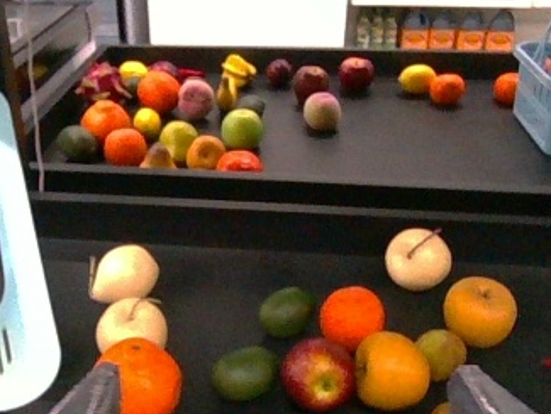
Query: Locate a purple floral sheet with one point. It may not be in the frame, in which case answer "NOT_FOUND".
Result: NOT_FOUND
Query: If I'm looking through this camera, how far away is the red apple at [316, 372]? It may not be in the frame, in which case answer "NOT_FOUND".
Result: The red apple at [316, 372] sits about 70.3 cm away.
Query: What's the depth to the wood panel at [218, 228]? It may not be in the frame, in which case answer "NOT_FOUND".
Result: NOT_FOUND
